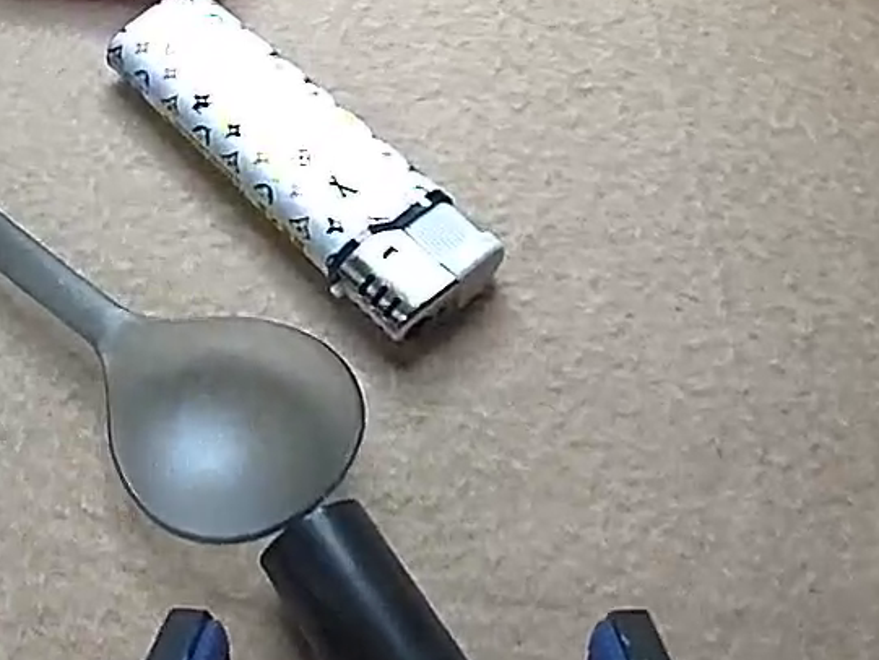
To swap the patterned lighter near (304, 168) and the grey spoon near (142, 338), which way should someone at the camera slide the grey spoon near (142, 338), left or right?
right
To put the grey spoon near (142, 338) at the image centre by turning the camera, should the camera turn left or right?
left
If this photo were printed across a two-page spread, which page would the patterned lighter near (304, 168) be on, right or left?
left
